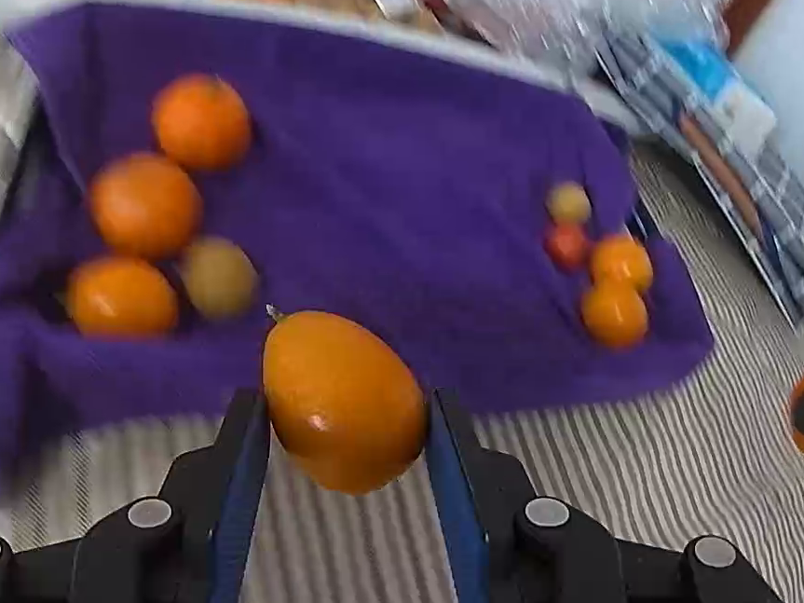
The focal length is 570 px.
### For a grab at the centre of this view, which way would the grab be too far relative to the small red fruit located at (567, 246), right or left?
left

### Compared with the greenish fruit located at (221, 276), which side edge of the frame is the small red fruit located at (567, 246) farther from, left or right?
left

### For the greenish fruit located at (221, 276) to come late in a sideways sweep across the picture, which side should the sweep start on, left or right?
right

